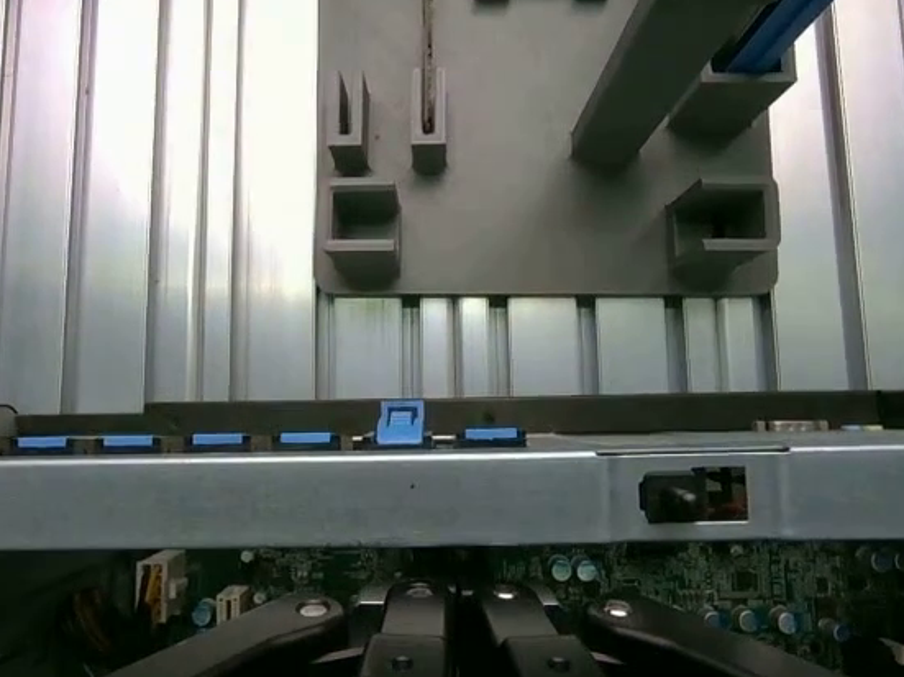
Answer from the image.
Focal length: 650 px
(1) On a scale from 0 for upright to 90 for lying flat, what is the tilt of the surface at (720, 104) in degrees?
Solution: 5
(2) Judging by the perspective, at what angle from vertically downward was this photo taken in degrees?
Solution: 7
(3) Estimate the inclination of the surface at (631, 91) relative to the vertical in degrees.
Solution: 4
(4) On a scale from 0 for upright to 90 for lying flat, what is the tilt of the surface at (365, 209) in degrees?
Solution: 9
